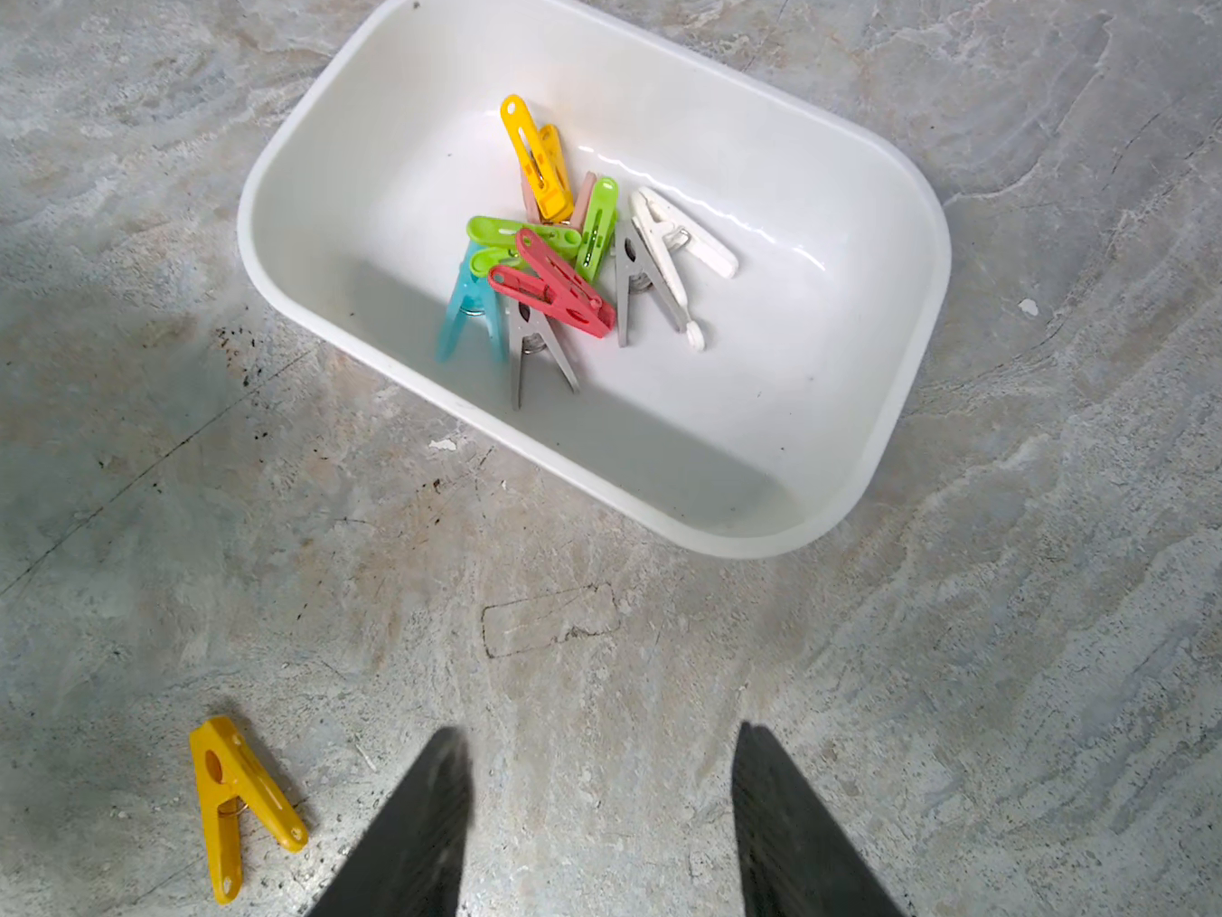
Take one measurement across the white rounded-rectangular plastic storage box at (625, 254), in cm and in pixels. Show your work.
Real size: about 24.8 cm
Edge pixels: (316, 80), (900, 409)
Size in pixels = sqrt((900 - 316)^2 + (409 - 80)^2) = 670 px
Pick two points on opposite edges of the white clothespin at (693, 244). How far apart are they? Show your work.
Real size: about 5.1 cm
Edge pixels: (646, 208), (733, 275)
Size in pixels = sqrt((733 - 646)^2 + (275 - 208)^2) = 110 px
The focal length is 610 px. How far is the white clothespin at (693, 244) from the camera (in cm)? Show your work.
Depth = focal length * real size / size in pixels = 610 * 5.1 / 110 = 28.3 cm
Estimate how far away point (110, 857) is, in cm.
22.1
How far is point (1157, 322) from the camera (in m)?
0.287
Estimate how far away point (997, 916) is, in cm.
22.0
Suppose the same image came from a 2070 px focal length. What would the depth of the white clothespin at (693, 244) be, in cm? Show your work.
Depth = focal length * real size / size in pixels = 2070 * 5.1 / 110 = 96.0 cm
